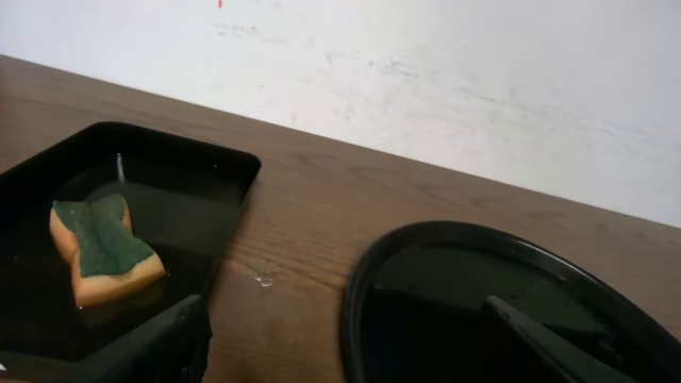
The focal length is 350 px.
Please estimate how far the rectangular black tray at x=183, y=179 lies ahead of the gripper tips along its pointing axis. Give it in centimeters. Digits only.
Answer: 29.0
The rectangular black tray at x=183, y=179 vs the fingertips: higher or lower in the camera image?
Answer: higher
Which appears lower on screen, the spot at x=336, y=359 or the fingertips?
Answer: the spot at x=336, y=359
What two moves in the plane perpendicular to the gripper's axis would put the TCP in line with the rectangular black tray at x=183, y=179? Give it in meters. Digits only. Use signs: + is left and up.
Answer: (+0.183, -0.088)
